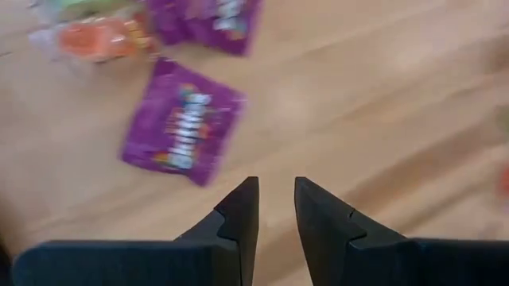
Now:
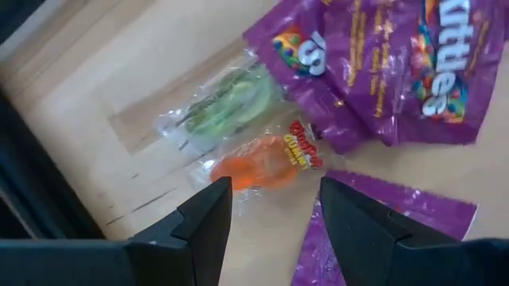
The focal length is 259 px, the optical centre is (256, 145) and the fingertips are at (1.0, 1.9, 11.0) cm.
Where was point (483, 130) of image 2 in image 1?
[252, 49]
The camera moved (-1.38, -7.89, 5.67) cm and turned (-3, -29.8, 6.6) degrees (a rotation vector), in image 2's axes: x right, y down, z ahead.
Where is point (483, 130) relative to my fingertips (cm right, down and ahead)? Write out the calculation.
Same point in image 1: (252, 49)
Lens distortion: small
With the camera's turn undone = (252, 49) rotated by (3, 29.8, -6.6) degrees = (386, 12)
Parallax in y = 12 - 130 = -118 px
Pixels from centre = 12 - 145 = -133 px
Depth = (focal length · move down - pixels from centre · move ahead) / parallax = (259 · (-7.89) - (-133) · 5.67) / (-118) = (-2043.51 - (-754.11)) / (-118) = -1289.4 / (-118) = 10.9 cm
Right of the camera ≈ 9.7 cm
Down from the camera ≈ -0.6 cm
Offset = (right, down, depth) - fingertips = (9.7, -0.6, 10.9) - (1.0, 1.9, 11.0) = (8.7, -2.5, -0.1) cm
Between the fingers? no
